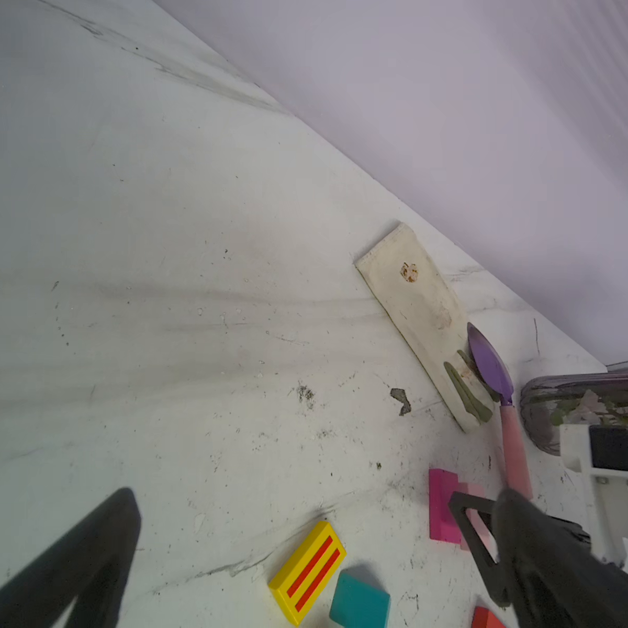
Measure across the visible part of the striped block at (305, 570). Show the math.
True size: about 3.4 cm
Edge pixels: (289, 558), (326, 585)
Apparent size = sqrt((326 - 289)^2 + (585 - 558)^2) = 46 px
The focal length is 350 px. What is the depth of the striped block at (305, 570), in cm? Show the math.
Distance from the camera = focal length * true size / apparent size = 350 * 3.4 / 46 = 25.9 cm
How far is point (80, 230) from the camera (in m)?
0.260
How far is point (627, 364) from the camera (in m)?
0.748
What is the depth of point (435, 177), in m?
0.498
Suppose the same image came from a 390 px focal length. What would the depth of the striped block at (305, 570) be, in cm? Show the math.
Distance from the camera = focal length * true size / apparent size = 390 * 3.4 / 46 = 28.8 cm
